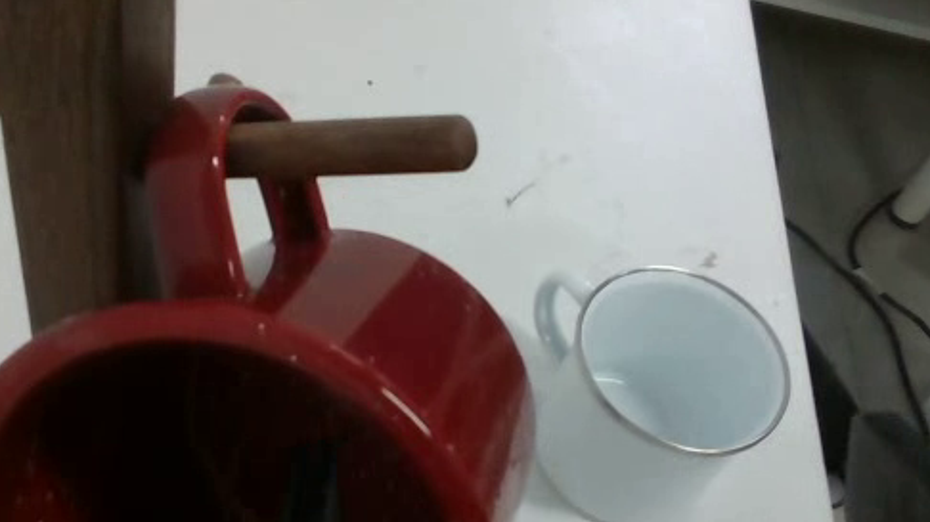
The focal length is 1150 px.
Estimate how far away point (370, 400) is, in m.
0.17
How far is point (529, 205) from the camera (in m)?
0.56
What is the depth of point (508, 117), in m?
0.59
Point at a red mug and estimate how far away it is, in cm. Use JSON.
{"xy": [132, 438], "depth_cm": 23.4}
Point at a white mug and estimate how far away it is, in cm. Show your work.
Pixel: (672, 377)
Opposite edges: (659, 268), (665, 518)
Size in the image = sqrt((665 - 659)**2 + (518 - 268)**2) = 250 px
Physical size ~ 10.1 cm
Depth = focal length * physical size / size in the image = 1150 * 10.1 / 250 = 46.5 cm
